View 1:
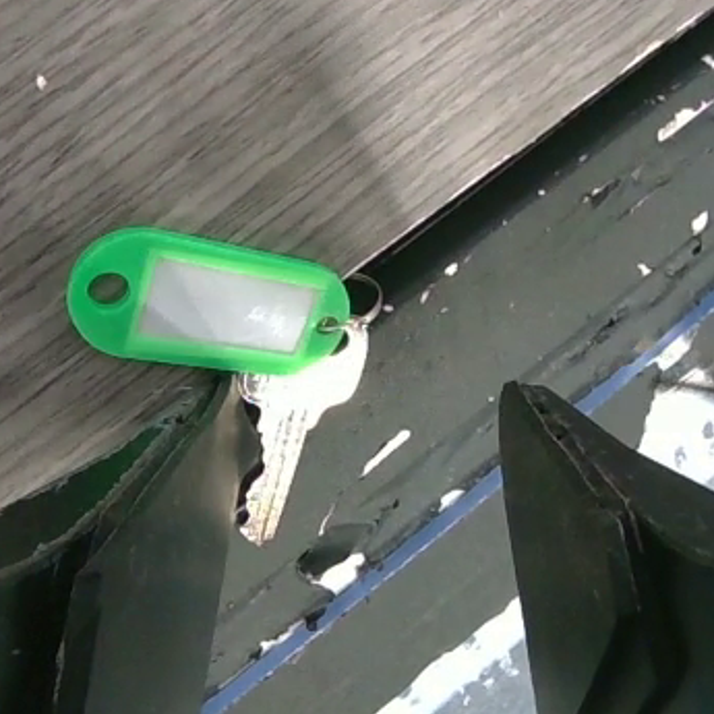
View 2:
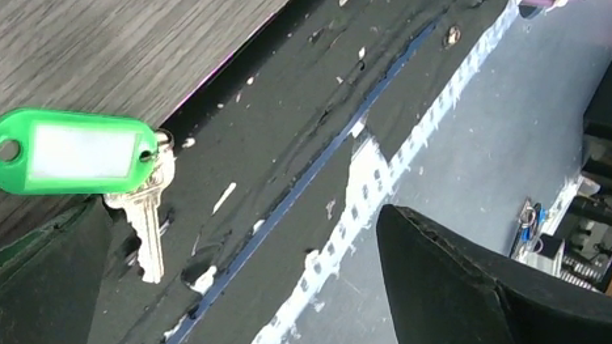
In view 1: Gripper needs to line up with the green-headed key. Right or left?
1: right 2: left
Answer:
2
